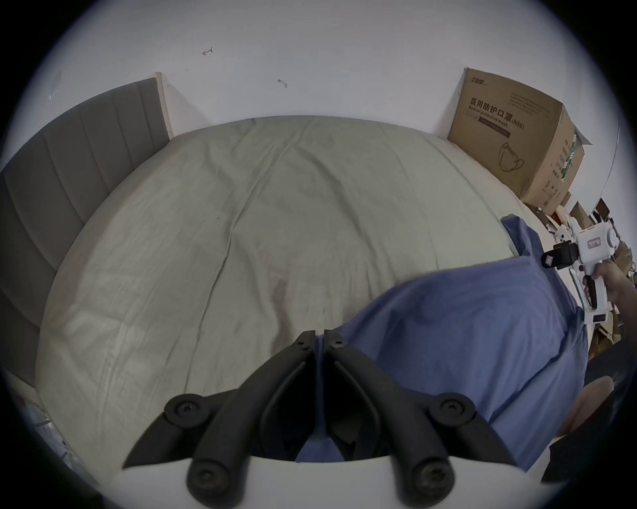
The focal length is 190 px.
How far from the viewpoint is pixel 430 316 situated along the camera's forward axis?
159mm

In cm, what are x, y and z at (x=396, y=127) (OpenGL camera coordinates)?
(36.3, 59.8, -70.5)

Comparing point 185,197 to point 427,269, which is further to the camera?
point 185,197

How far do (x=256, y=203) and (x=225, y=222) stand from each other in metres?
0.05

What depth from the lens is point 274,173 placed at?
314 mm

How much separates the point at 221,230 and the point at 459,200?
0.43 m

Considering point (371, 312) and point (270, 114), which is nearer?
point (371, 312)

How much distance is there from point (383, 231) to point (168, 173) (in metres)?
0.50

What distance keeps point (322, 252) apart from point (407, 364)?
14.0 cm

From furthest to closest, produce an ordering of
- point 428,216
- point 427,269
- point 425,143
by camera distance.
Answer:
point 425,143, point 428,216, point 427,269

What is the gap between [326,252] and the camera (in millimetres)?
206

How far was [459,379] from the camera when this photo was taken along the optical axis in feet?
0.38

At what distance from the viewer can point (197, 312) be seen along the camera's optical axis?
0.15 m

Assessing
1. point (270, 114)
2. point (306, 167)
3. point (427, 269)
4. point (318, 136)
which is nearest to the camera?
point (427, 269)

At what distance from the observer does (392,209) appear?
26.2 cm

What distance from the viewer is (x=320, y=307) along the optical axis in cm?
16.6

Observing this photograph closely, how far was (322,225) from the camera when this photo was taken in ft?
0.76

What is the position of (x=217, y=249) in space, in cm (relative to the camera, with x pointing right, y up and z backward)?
(-11.9, 0.7, -20.2)

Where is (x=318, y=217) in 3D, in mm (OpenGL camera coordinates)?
(0, 49, -241)

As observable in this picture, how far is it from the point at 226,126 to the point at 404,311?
901 millimetres

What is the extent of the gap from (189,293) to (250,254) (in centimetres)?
8.0

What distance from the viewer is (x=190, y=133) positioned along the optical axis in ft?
2.09
